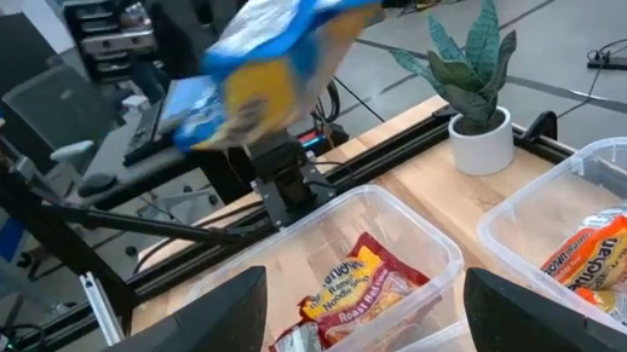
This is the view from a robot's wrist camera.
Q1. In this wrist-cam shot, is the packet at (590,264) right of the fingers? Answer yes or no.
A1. yes

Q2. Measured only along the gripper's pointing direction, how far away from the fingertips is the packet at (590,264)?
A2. 21.7 centimetres

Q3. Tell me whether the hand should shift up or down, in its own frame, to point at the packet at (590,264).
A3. down

